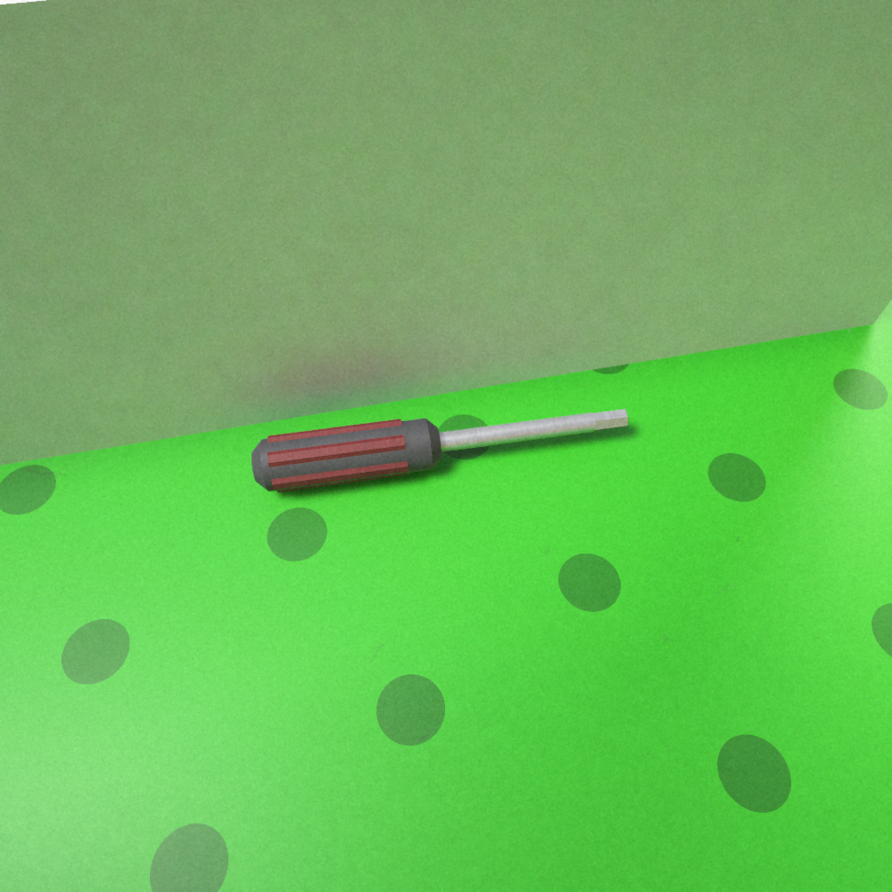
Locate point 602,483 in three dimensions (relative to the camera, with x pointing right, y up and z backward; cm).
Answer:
(4.5, -1.1, -20.5)

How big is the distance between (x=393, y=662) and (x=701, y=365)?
135 millimetres

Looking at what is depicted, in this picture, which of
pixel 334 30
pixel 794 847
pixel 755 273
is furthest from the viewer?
pixel 755 273

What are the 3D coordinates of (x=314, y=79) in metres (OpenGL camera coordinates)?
(-0.025, 0.069, -0.134)

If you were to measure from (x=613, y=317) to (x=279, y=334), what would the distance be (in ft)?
0.314

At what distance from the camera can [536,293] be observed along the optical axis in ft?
0.635

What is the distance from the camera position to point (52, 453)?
20.7 centimetres

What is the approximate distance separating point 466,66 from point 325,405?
106 millimetres

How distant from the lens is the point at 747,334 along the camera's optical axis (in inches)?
9.04

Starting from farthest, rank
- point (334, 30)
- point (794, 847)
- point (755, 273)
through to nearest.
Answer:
point (755, 273), point (794, 847), point (334, 30)

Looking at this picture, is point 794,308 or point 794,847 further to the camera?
point 794,308

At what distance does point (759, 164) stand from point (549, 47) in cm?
6.6

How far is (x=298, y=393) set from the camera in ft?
0.682

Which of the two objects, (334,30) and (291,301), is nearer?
(334,30)

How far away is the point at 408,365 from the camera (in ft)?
0.681

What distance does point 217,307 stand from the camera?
17.5 centimetres

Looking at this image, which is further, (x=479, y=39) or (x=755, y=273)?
(x=755, y=273)

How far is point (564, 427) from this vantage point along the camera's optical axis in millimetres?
203

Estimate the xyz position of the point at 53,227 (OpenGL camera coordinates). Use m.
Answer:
(-0.082, 0.045, -0.148)

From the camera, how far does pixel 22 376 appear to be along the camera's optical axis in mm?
180

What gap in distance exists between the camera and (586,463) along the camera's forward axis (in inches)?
8.20

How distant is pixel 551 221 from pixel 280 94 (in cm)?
7.0

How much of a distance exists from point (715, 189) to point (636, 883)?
0.160m
